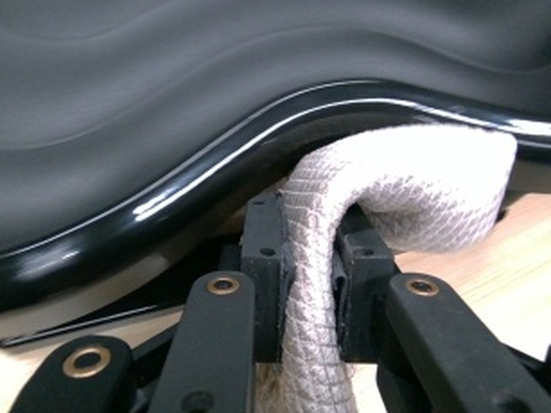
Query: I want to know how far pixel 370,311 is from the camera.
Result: Approx. 81 millimeters
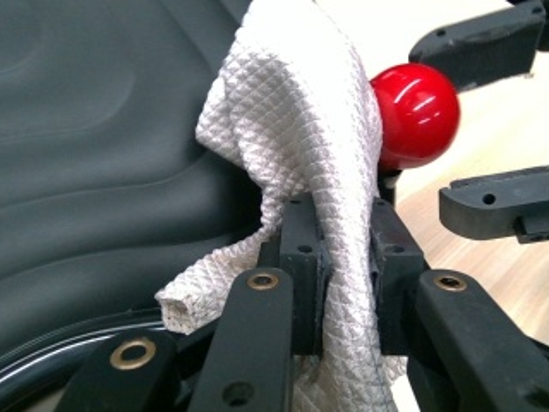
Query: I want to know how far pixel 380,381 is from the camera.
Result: Approx. 74 millimeters
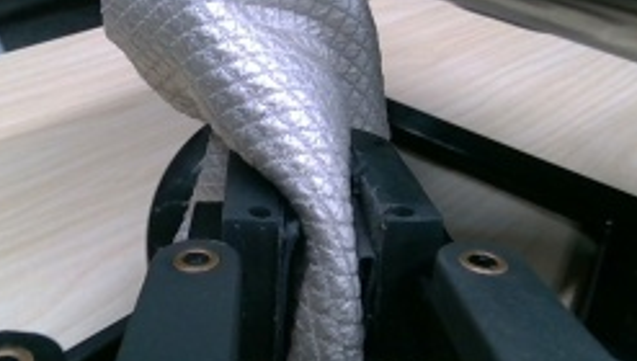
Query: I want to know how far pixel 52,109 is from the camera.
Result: Approx. 366 millimeters
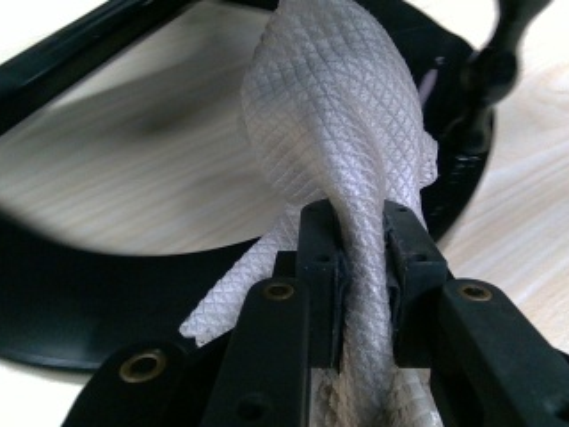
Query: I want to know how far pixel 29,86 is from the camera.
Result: Approx. 198 millimeters
